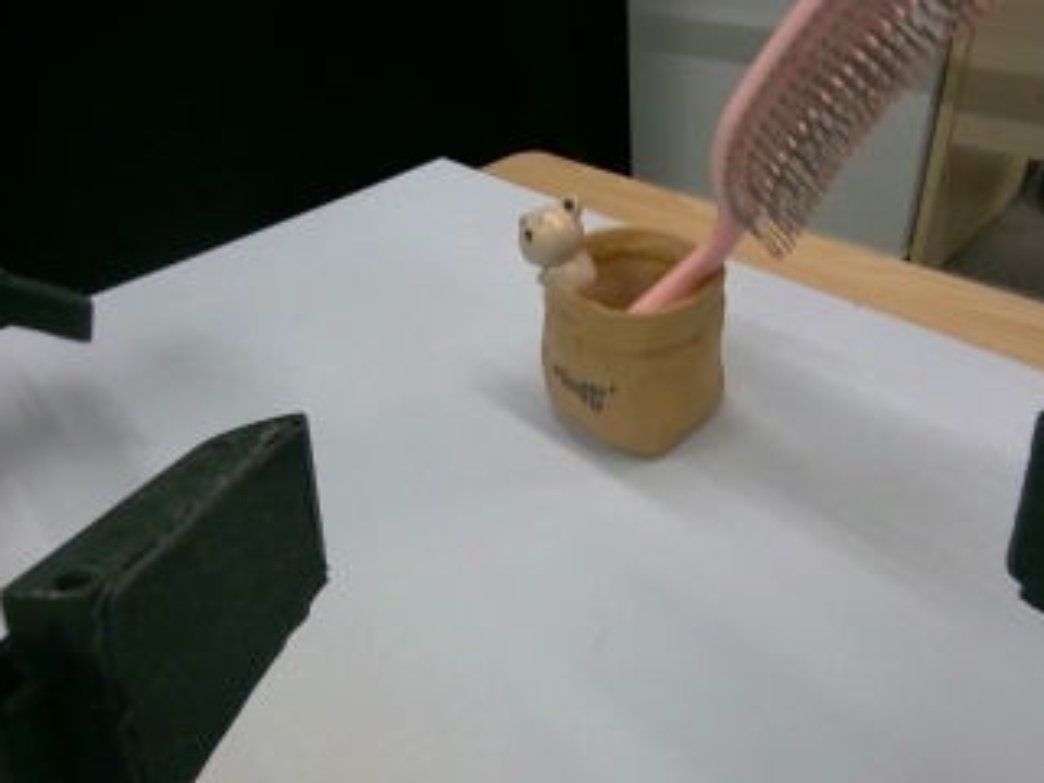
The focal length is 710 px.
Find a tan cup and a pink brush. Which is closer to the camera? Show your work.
Tan cup: pixel (631, 367), depth: about 28.3 cm
Pink brush: pixel (846, 53), depth: about 22.3 cm
Compare the depths: 22.3 < 28.3
Answer: pink brush
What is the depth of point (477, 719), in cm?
22.8
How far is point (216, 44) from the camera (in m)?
1.143
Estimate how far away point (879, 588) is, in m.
0.254
